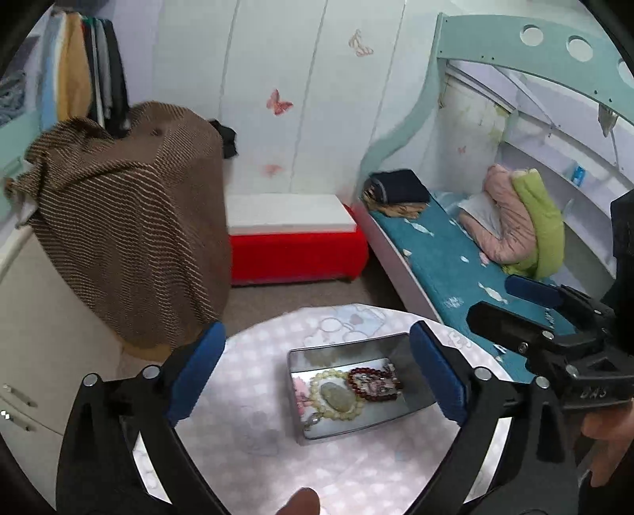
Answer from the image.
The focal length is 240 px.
Distance between the spot at pixel <309, 154> and the spot at pixel <293, 437> please
(in millimeters)

~1226 millimetres.

At what distance from the camera does the spot at pixel <293, 437> appear? (in millimeters)

~212 millimetres.

What is the depth value of the spot at pixel <135, 256>? (in millimeters)

~451 millimetres.

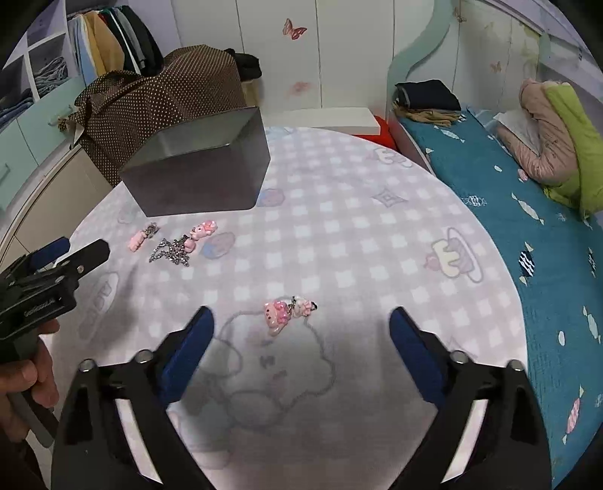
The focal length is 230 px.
Distance between the spot at pixel <227, 265> and the spot at pixel <337, 232> please
(in millimeters)

~91 millimetres.

At what distance from the camera does the spot at pixel <337, 232> appear? (in millimeters)

~183 millimetres.

What is the depth value of the spot at pixel <197, 70>? (in millimeters)

~545 millimetres.

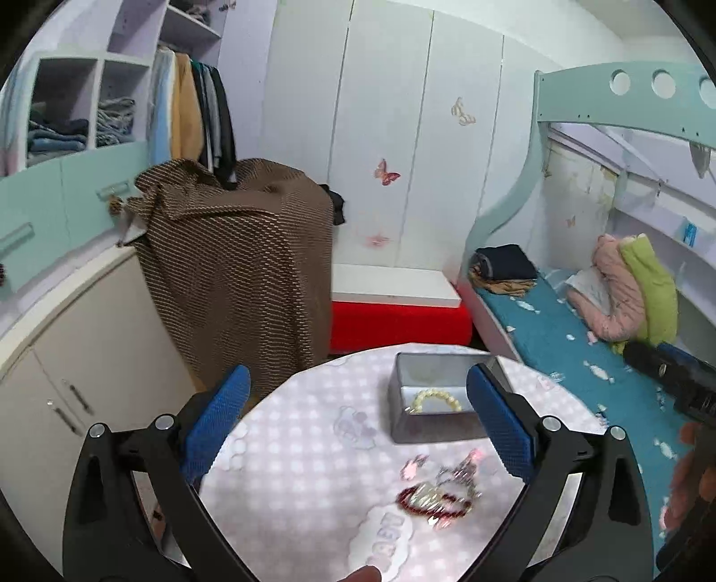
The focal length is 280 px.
Distance between the spot at pixel <258, 331> and the spot at pixel <137, 291> please
(in millimeters)

~391 millimetres.

At what distance from the camera does the spot at pixel <175, 131> appear? (in millimeters)

~644 millimetres.

What is the depth value of the spot at pixel <492, 495>? (in millimeters)

~217 millimetres.

